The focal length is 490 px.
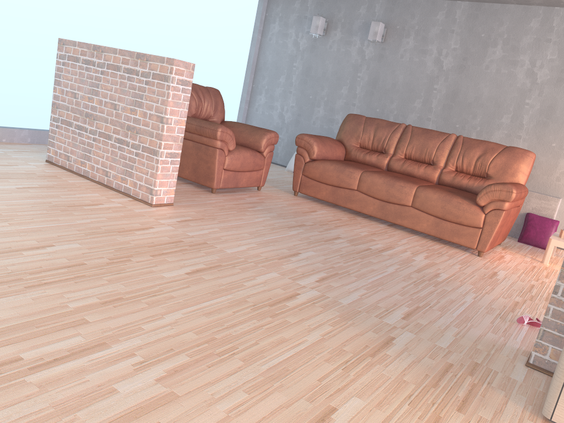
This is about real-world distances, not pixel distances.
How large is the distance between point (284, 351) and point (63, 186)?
2455 millimetres

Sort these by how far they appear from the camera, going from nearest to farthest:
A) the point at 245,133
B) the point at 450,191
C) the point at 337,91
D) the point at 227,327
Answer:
the point at 227,327, the point at 450,191, the point at 245,133, the point at 337,91

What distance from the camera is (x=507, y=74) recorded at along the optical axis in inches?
216

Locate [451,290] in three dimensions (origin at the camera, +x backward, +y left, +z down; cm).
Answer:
(-308, -107, 50)

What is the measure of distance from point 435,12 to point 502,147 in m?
2.13

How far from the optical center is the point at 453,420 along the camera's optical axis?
167 centimetres

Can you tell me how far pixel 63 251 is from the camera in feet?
7.91

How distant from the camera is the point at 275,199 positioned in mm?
4779

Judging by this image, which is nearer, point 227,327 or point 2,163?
point 227,327

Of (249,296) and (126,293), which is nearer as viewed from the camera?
(126,293)

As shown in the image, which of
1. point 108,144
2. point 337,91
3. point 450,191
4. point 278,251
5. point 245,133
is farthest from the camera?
point 337,91

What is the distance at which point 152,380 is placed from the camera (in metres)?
1.54

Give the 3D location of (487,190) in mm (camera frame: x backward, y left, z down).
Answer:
(-4050, -1706, -171)

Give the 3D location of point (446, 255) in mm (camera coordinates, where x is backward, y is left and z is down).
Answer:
(-3951, -1330, 359)

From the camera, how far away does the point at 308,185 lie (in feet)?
16.5

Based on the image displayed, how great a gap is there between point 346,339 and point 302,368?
37cm

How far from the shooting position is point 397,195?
4.48 metres

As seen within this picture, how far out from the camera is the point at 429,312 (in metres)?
2.62

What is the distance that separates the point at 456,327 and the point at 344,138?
3358 mm

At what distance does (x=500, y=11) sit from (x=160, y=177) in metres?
4.36

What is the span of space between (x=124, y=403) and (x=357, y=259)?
85.4 inches

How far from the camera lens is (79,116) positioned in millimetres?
3982

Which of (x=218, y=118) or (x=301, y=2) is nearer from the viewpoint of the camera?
(x=218, y=118)
